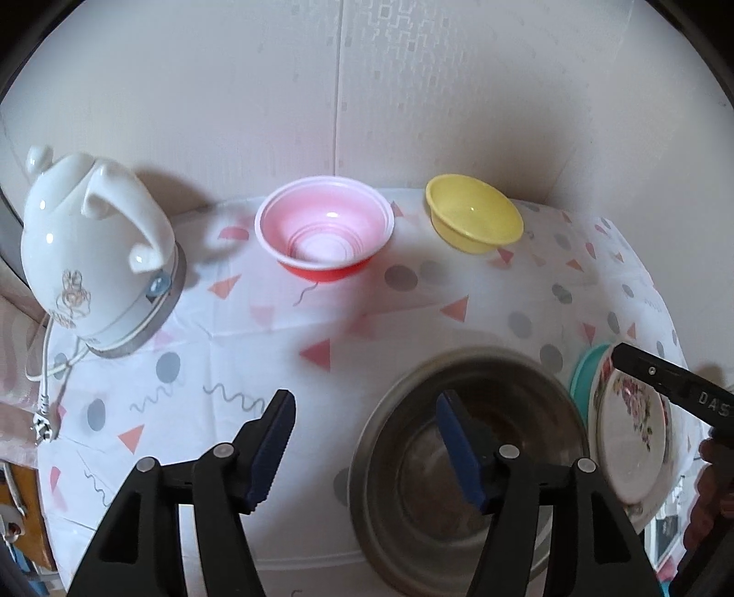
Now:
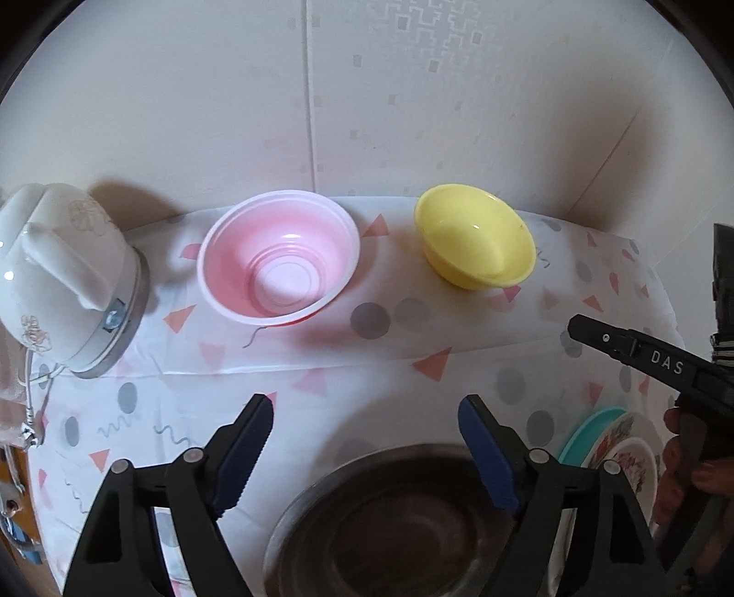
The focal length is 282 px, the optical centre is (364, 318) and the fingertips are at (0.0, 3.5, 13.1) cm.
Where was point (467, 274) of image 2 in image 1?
[474, 239]
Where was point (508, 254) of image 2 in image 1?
[503, 225]
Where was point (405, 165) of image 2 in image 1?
[411, 161]
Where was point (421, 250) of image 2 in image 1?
[432, 226]
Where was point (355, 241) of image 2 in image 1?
[389, 213]
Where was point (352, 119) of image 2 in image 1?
[369, 122]
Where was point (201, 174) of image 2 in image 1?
[237, 166]
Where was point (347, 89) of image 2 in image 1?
[367, 98]
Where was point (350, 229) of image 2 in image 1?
[383, 205]
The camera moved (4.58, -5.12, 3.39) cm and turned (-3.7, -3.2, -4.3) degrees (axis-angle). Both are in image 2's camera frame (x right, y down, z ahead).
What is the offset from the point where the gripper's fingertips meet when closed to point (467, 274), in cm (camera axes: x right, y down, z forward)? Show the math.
Match in image 1: (474, 239)
Lens distortion: too large to triangulate
Depth by eye ≈ 20.1 cm
Right of the camera ≈ 7.7 cm
Down from the camera ≈ -3.3 cm
Offset = (right, down, depth) - fingertips = (7.7, -3.3, 20.1) - (0.0, 3.5, 13.1) = (7.7, -6.8, 7.0) cm
Between the fingers? no
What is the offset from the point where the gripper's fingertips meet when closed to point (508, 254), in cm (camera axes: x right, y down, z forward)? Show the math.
Match in image 1: (503, 225)
Lens distortion: too large to triangulate
Depth by eye ≈ 23.6 cm
Right of the camera ≈ 13.5 cm
Down from the camera ≈ -6.0 cm
Offset = (right, down, depth) - fingertips = (13.5, -6.0, 23.6) - (0.0, 3.5, 13.1) = (13.5, -9.5, 10.5) cm
Between the fingers? no
